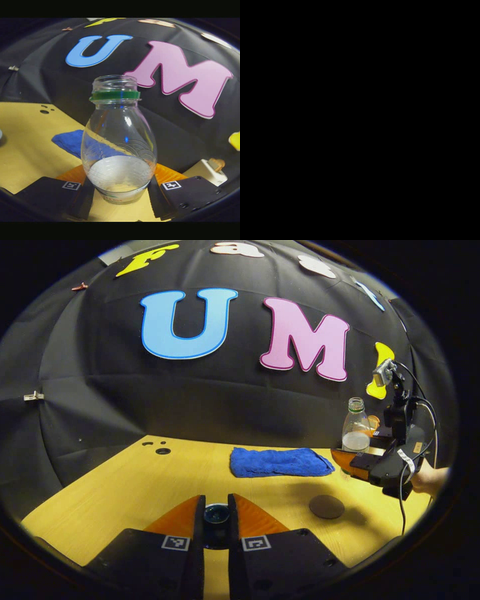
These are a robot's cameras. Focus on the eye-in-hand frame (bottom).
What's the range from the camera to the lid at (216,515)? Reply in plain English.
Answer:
The lid at (216,515) sits 110 mm from the camera.
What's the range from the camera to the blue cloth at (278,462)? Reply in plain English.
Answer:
Looking through the camera, the blue cloth at (278,462) is about 471 mm away.
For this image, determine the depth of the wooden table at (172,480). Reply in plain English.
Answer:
The range from the camera to the wooden table at (172,480) is 358 mm.
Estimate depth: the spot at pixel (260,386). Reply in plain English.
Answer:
The depth at the spot at pixel (260,386) is 521 mm.
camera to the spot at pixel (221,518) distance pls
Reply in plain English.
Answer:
From where the picture was taken, the spot at pixel (221,518) is about 107 mm away.
